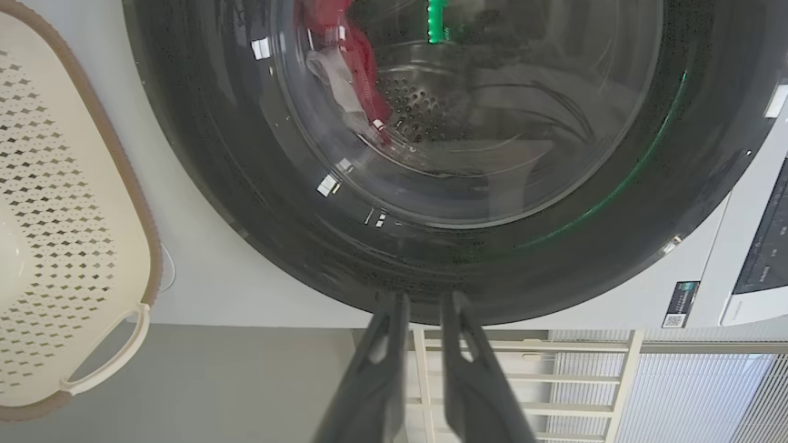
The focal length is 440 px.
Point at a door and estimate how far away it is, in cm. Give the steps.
Location: (205, 143)
Edges: (158, 119), (773, 119)
Size in the image = 773 − 158 = 615 px
Actual size ≈ 50.1 cm
Distance = focal length × actual size / size in the image = 440 × 50.1 / 615 = 35.8 cm
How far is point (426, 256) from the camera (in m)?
0.448
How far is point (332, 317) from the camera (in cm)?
53.5
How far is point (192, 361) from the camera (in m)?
0.775
